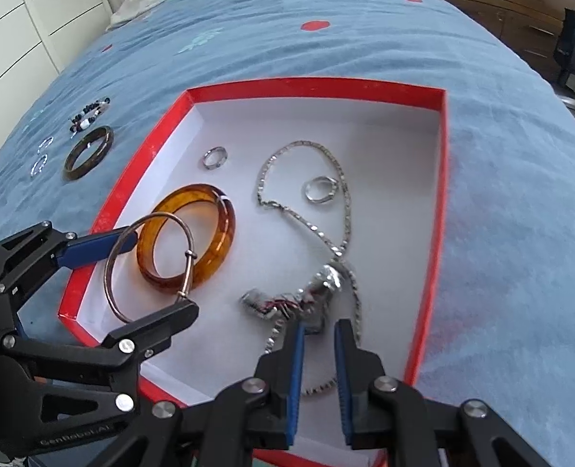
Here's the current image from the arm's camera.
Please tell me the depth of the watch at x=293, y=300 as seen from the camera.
roughly 14 centimetres
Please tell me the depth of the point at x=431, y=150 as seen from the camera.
roughly 17 centimetres
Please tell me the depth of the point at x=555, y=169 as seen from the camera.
roughly 15 centimetres
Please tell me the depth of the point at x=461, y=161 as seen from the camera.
roughly 16 centimetres
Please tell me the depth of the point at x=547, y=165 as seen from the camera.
roughly 15 centimetres
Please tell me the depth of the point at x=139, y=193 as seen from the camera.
roughly 20 centimetres
